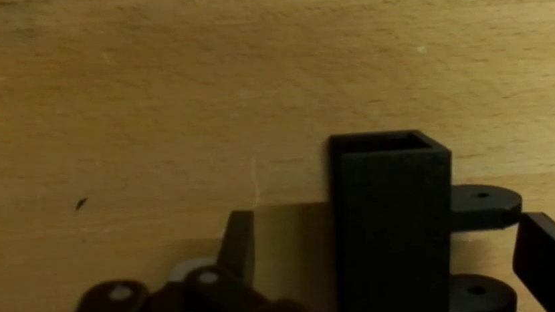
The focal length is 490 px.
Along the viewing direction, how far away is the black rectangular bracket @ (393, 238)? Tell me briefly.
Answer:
That's 14.9 cm.
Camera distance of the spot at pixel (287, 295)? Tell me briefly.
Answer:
Depth: 18.4 cm.
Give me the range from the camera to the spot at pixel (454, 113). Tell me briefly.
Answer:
About 16.8 cm.
